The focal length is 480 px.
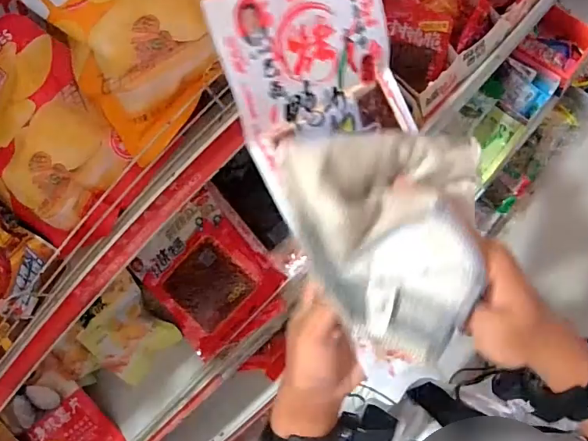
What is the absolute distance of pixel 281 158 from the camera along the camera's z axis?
27.8 cm

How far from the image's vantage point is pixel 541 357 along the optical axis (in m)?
0.280

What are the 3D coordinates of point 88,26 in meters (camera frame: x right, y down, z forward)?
(-0.146, -0.134, 0.298)

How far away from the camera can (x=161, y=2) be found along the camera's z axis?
32.1 centimetres

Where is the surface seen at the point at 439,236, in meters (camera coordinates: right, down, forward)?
(0.081, 0.009, 0.259)

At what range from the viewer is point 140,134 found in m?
0.338

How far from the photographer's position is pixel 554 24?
2.950 ft

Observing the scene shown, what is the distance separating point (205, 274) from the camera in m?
0.652

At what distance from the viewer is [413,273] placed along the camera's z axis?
0.255 meters

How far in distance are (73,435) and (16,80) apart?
21.75 inches

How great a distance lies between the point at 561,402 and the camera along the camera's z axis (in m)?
0.295

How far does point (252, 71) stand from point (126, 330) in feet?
1.606

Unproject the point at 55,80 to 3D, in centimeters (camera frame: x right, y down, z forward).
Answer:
(-18.3, -10.4, 32.5)

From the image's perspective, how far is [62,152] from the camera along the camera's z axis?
0.323 metres
